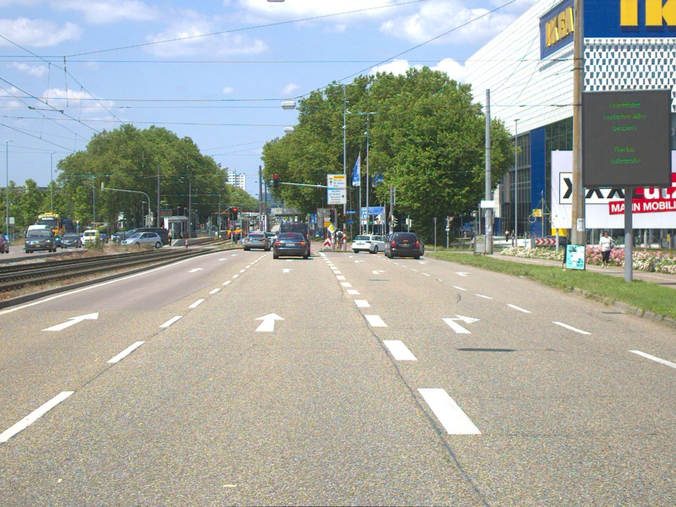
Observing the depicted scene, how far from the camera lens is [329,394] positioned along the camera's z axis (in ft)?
43.1

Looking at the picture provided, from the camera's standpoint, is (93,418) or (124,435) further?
(93,418)

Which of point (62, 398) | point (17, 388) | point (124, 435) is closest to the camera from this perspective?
point (124, 435)

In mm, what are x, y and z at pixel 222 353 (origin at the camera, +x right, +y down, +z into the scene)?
(-1389, 1193, 17382)

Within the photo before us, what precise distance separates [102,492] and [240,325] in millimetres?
14116

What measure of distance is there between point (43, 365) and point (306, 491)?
8.05 meters

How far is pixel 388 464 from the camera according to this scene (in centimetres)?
924

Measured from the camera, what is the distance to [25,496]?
8.13 m

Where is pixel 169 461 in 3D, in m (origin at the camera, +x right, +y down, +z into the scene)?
(-1.09, 1.34, 9.36)

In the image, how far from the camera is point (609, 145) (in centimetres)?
4069

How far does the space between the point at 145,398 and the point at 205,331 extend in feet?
27.6

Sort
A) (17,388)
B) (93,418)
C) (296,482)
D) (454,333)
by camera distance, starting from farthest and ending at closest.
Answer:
(454,333), (17,388), (93,418), (296,482)

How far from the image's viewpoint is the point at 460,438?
34.2ft

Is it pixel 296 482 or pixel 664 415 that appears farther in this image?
pixel 664 415

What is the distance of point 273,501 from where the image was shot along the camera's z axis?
800cm

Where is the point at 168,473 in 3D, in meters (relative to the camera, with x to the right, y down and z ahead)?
(-1.04, 1.34, 8.89)

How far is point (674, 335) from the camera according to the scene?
21556 mm

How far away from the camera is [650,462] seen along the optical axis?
31.3 feet

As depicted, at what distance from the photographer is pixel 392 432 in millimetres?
10728

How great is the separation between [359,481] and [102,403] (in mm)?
4224

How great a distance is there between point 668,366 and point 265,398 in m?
5.85

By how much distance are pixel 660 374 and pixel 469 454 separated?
20.3 ft

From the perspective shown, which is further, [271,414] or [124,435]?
[271,414]
